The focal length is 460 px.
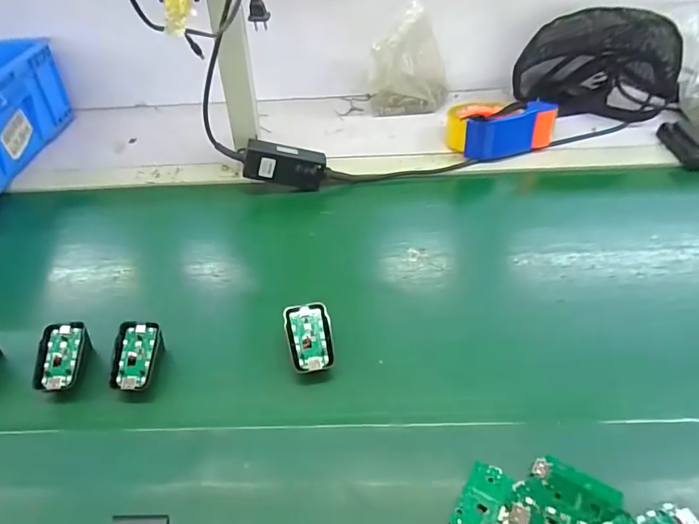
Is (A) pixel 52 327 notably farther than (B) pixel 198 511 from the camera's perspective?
Yes

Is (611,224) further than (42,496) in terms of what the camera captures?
Yes

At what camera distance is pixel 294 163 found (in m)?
0.654

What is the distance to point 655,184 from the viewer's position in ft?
2.558

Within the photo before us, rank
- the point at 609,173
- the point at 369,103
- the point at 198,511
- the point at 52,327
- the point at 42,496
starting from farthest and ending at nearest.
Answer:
1. the point at 369,103
2. the point at 609,173
3. the point at 42,496
4. the point at 52,327
5. the point at 198,511

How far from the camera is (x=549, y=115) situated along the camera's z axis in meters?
0.718

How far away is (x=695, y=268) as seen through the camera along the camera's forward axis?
57.9 cm

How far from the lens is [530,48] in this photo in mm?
829

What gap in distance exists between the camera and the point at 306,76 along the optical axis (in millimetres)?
1073

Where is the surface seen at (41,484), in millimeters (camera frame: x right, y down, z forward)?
(-457, 329, 652)

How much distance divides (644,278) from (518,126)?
0.287 metres

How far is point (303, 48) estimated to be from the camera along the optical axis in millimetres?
1042

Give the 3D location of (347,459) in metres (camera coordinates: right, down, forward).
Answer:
(-0.003, 0.172, 0.404)

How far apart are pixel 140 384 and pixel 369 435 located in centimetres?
22.4

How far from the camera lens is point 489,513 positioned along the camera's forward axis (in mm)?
368

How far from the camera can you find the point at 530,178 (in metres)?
0.786

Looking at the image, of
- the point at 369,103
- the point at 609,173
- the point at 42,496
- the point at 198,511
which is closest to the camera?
the point at 198,511

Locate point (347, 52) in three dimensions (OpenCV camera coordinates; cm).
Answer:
(-0.7, -47.9, 106.6)

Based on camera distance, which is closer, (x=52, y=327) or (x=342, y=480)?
(x=342, y=480)

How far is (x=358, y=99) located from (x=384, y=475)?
2.335ft

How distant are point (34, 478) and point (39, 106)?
603 mm

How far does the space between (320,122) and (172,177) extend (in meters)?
0.286

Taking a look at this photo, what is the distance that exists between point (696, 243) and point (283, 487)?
0.571 meters
